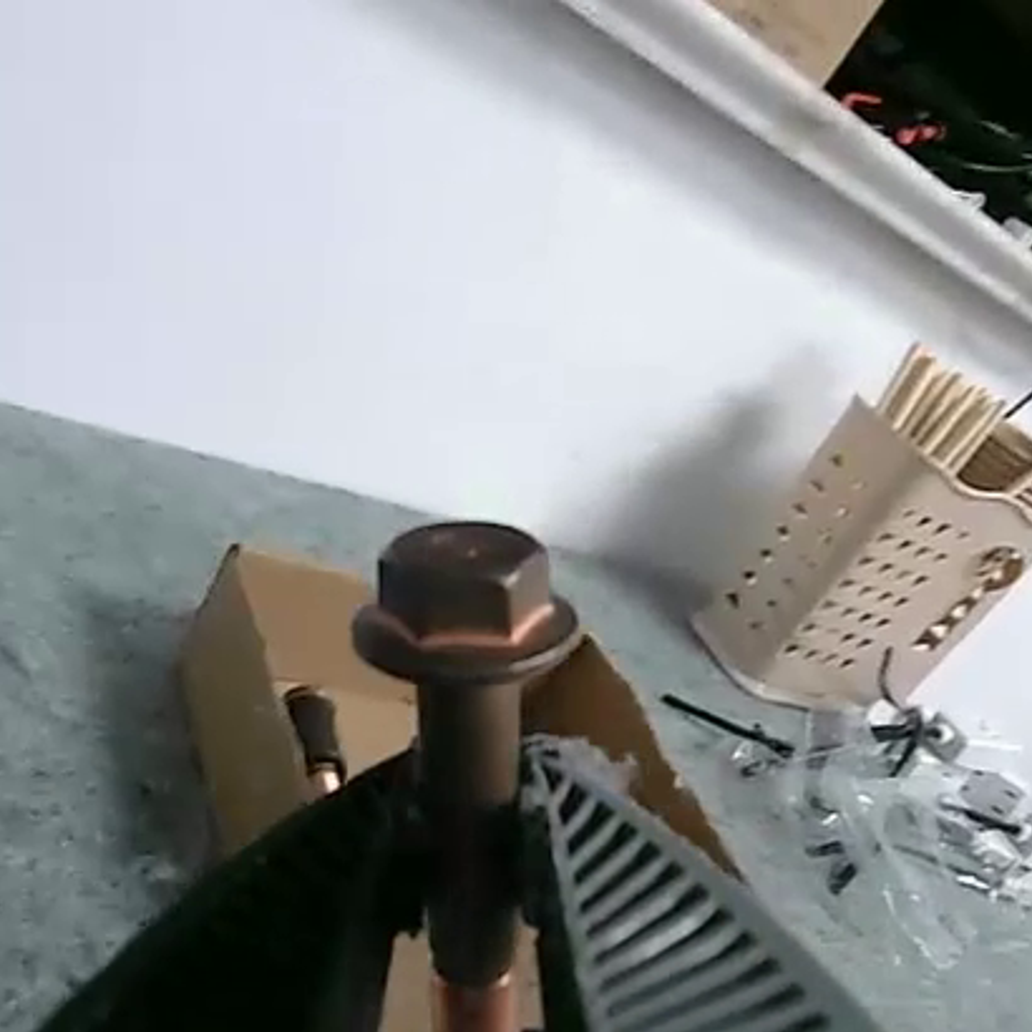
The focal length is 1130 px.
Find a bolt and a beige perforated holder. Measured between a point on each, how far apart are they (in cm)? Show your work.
Bolt: pixel (466, 831), depth ≈ 11.3 cm
Beige perforated holder: pixel (882, 560), depth ≈ 54.9 cm
Offset in the image plane ≈ 18.9 cm
Depth offset = 54.9 − 11.3 = 43.6 cm
Straight-line distance = √(offset in the image plane² + depth offset²) = √(18.9² + 43.6²) = 47.5 cm
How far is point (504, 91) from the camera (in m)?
0.440
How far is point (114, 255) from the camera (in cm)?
41.6
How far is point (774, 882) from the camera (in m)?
0.438
